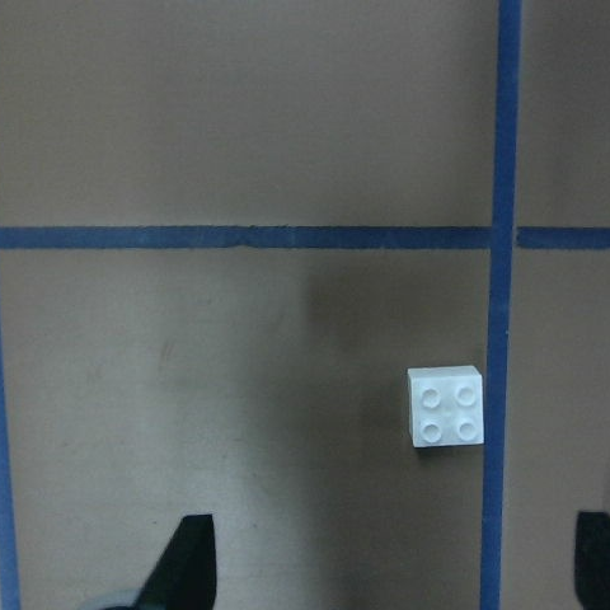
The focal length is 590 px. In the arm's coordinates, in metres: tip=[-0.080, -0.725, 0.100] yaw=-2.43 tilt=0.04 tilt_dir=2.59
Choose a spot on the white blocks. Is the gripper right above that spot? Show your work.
White blocks: at (445, 407)
Where the gripper would land: (378, 404)
Error right in the picture ≈ 0.027 m
Error up in the picture ≈ 0.004 m
Picture right, in the arm's axes = (cos(yaw), sin(yaw)) = (cos(-2.43), sin(-2.43)) = (-0.757, -0.653)
Picture up, in the arm's axes = (-sin(yaw), cos(yaw)) = (0.653, -0.757)
Move = error right × picture right + error up × picture up = 0.027 × (-0.757, -0.653) + 0.004 × (0.653, -0.757) = (-0.018, -0.021) m
Target = tip + move = (-0.080, -0.725) + (-0.018, -0.021) = (-0.098, -0.746) m
Distance to move = √((-0.018)² + (-0.021)²) = 0.028 m
Lined up (within 0.02 m)? 0.028 ≥ 0.02, so no
